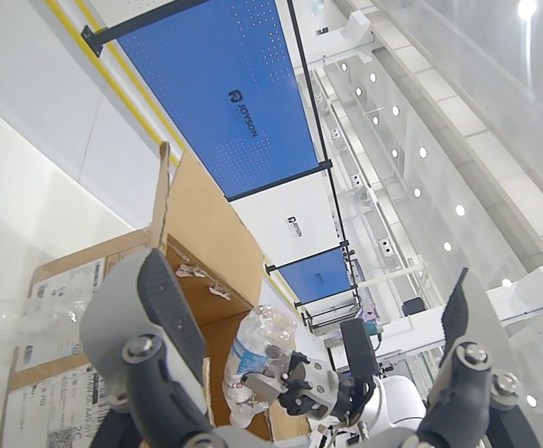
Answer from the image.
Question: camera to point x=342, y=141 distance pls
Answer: 774.4 centimeters.

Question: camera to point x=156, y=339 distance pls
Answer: 8.3 centimeters.

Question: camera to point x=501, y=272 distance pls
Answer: 502.1 centimeters.

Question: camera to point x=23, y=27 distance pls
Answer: 140.1 centimeters.

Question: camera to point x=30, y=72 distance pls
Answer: 136.5 centimeters.

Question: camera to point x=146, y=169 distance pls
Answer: 199.5 centimeters.

